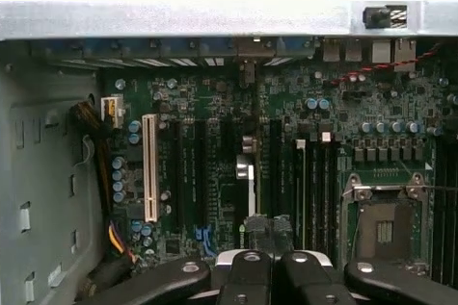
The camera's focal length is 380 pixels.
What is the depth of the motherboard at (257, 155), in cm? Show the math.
Physical size ~ 27.4 cm
Endpoints: (112, 153), (436, 158)
Size in pixels = sqrt((436 - 112)**2 + (158 - 153)**2) = 324 px
Depth = focal length * physical size / size in pixels = 380 * 27.4 / 324 = 32.1 cm
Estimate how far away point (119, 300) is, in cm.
8.5
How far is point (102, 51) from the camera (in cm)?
19.8
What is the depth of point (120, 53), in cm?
20.0
